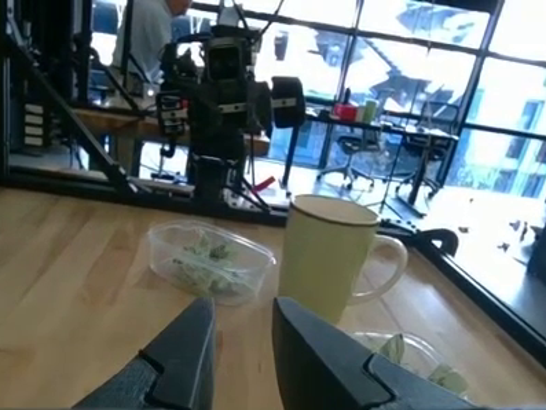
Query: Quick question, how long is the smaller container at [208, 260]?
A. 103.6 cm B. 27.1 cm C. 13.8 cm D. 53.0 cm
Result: C
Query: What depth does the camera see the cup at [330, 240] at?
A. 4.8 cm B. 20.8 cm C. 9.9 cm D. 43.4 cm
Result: D
